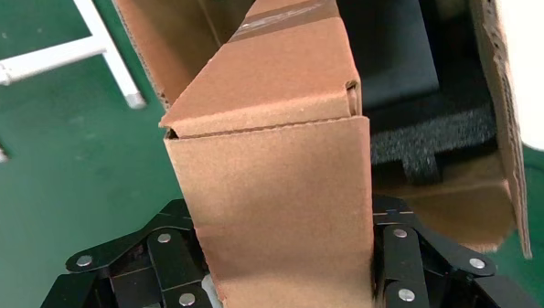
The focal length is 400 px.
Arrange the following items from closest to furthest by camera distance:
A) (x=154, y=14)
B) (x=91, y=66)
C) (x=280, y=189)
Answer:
(x=280, y=189)
(x=154, y=14)
(x=91, y=66)

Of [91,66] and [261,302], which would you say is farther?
[91,66]

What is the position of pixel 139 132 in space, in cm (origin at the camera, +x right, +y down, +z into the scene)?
(-53.5, -8.4, 159.7)

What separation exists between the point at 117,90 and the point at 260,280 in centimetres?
154.8

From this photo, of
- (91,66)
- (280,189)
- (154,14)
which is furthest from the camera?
(91,66)

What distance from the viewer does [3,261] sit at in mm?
2476

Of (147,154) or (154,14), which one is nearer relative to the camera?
(154,14)

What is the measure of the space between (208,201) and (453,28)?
0.49m

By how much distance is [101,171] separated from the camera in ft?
5.84

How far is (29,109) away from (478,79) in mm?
1827

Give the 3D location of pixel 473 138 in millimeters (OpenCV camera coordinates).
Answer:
(220, -17, 440)

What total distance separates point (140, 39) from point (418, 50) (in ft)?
1.09

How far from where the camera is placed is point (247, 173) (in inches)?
4.40

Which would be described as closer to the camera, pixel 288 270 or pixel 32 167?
pixel 288 270

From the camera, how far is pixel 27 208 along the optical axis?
82.88 inches

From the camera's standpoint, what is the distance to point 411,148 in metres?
0.47

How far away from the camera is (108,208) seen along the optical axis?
74.37 inches

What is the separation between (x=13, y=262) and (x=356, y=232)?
2.95 metres

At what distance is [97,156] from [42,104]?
12.49 inches

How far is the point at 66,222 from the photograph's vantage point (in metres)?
2.05

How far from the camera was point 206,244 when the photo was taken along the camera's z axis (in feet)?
0.42

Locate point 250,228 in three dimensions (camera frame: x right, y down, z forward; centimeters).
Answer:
(-0.7, 2.3, 12.1)

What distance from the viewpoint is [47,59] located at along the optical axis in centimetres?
112.5
